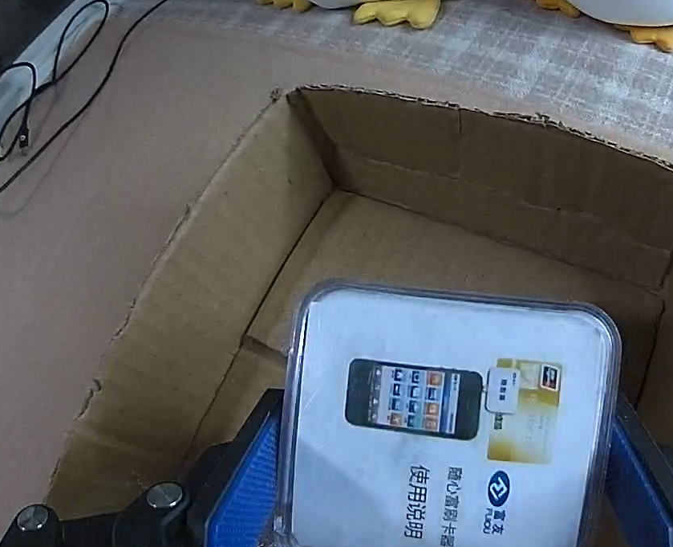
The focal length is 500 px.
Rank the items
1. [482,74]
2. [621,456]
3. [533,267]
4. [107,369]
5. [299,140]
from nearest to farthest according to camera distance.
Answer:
1. [621,456]
2. [107,369]
3. [533,267]
4. [299,140]
5. [482,74]

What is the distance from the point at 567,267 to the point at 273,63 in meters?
0.229

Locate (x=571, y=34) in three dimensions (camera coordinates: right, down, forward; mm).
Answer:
(131, -141, 241)

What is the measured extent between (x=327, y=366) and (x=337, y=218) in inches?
5.00

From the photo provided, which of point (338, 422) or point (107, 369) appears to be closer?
point (338, 422)

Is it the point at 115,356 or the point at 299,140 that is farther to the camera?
the point at 299,140

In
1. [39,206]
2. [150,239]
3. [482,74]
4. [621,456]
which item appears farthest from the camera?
[39,206]

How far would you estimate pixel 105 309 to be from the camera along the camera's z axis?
258 millimetres

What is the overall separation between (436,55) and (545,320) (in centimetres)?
22.2

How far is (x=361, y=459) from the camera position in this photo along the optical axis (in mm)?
98

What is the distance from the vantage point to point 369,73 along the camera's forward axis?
10.70 inches

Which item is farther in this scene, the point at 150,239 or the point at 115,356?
the point at 150,239

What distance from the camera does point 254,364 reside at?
0.206 meters

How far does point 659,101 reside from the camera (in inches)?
7.99

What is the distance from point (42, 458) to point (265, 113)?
0.222 meters

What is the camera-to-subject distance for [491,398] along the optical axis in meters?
0.091

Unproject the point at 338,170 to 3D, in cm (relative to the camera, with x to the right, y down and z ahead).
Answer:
(0.0, -4.6, 22.0)

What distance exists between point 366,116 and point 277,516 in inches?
5.50

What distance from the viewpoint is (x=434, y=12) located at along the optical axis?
0.912 feet

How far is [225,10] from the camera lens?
0.368m

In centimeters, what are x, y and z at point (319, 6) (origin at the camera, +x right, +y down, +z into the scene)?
(-2.0, -19.3, 32.4)

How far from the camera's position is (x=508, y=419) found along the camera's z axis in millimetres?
89

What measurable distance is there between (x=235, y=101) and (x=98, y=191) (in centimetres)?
11.3
